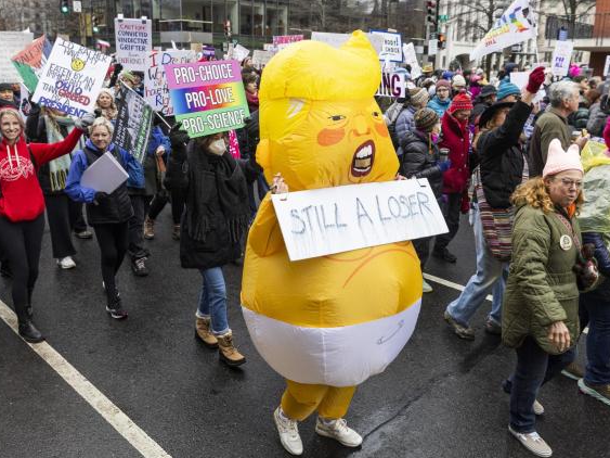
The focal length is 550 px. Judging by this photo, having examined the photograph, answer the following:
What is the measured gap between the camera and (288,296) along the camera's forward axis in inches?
111

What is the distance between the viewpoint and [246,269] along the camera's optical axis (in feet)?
10.2

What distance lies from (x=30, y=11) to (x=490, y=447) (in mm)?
51761

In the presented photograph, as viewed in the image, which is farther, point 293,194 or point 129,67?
point 129,67

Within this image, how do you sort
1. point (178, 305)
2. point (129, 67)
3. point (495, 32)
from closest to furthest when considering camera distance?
point (178, 305)
point (495, 32)
point (129, 67)

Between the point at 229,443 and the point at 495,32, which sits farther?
the point at 495,32

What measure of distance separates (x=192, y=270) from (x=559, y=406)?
403 centimetres

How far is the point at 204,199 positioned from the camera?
4037mm

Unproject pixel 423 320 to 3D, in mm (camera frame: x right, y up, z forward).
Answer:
(1103, -852, 5104)

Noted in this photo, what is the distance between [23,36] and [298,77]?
23.7 ft

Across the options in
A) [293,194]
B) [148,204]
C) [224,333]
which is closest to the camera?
[293,194]

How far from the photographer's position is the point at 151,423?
3.65 metres

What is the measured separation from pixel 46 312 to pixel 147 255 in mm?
1515

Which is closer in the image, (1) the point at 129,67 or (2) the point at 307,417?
(2) the point at 307,417

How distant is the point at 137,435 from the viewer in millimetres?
3529

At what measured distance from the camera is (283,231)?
258 cm

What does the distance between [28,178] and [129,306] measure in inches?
61.1

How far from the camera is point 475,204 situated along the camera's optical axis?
201 inches

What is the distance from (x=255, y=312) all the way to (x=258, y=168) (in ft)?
5.66

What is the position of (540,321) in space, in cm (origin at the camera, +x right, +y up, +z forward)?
(129, -51, 299)

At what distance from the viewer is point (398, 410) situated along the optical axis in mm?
3787

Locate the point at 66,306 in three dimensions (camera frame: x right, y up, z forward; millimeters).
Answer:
(-2280, -739, 5370)

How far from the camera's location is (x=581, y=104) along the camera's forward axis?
35.1 feet
